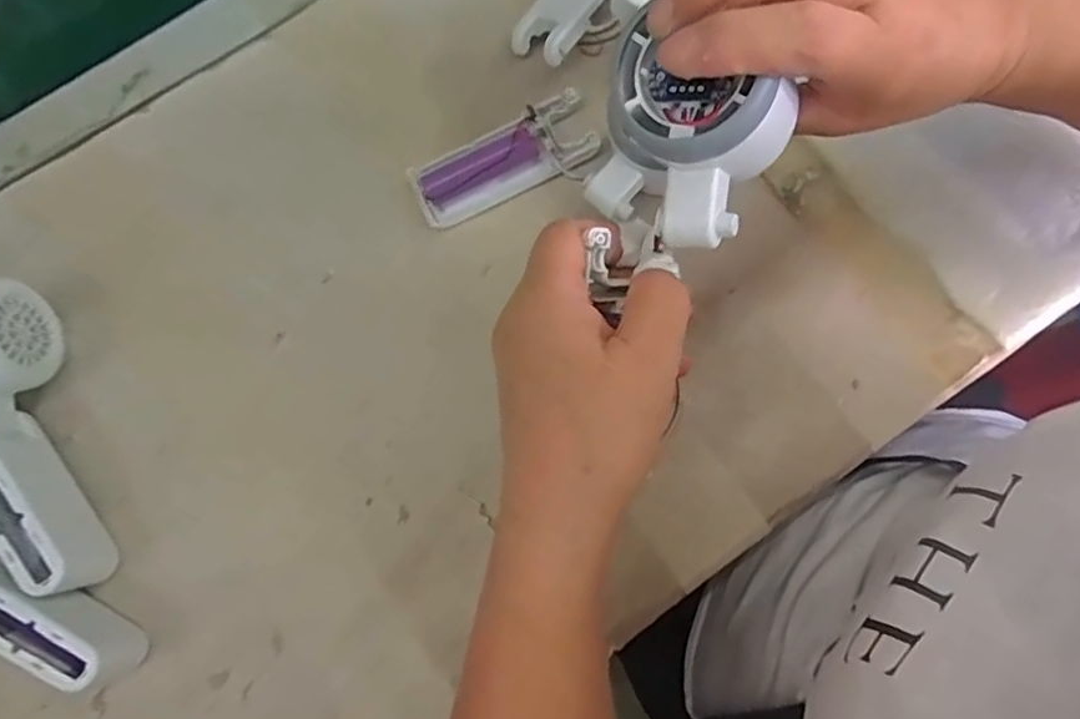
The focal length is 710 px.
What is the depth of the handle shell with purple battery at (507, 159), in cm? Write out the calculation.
Edges: (424, 215), (600, 134)
Actual size ≈ 10.9 cm
Size in the image = sqrt((600 - 424)^2 + (215 - 134)^2) = 194 px
Distance = focal length * actual size / size in the image = 710 * 10.9 / 194 = 39.9 cm
